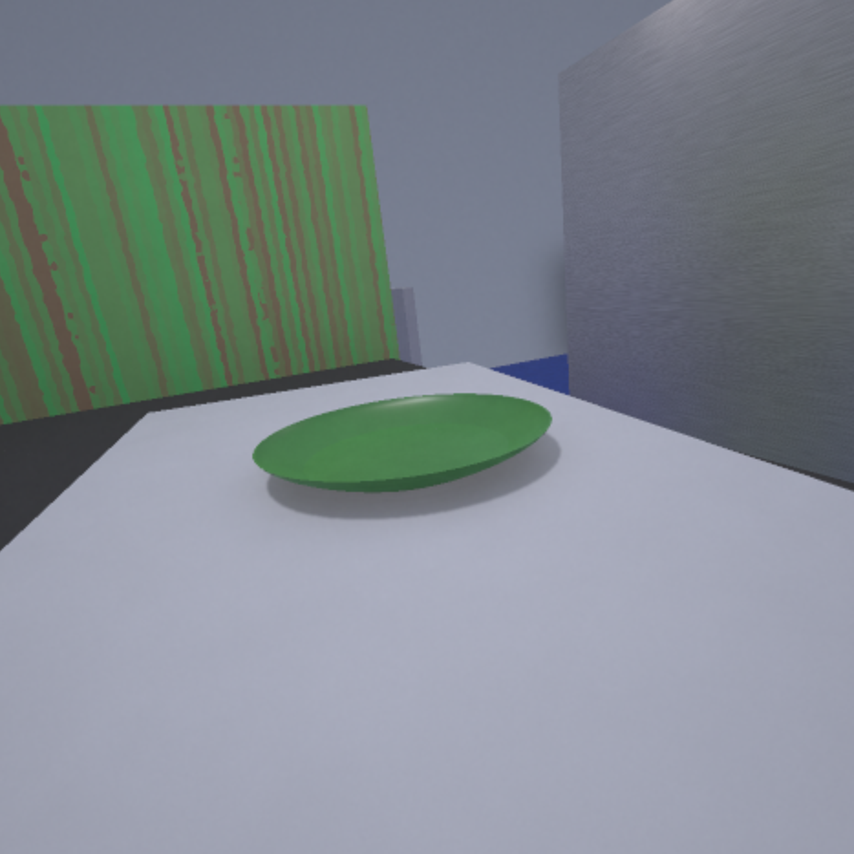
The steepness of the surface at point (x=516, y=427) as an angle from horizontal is 28 degrees.
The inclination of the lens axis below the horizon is 15 degrees.
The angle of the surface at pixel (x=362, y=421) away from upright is 61 degrees.
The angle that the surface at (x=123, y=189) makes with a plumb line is 0 degrees.
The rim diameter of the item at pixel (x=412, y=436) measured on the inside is 19 cm.
